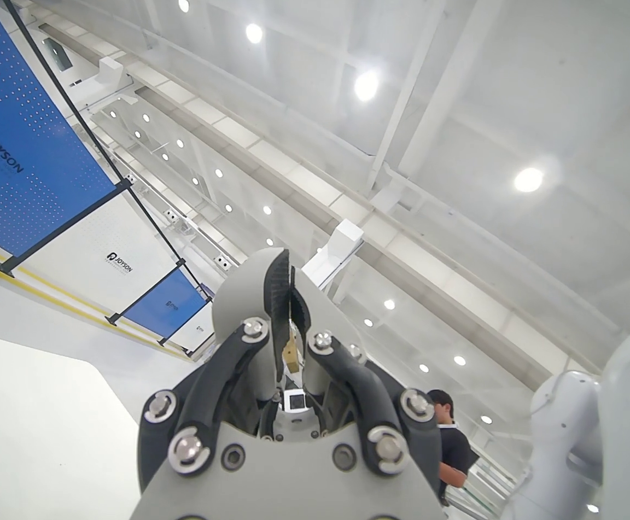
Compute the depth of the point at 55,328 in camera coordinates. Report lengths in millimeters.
1708 millimeters.
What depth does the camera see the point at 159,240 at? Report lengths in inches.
110.7 inches.
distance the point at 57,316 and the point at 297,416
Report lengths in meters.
2.655 meters.
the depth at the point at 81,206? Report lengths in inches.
76.2 inches.
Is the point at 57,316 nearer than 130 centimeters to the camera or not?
Nope.
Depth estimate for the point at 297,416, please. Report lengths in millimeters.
194 millimeters.
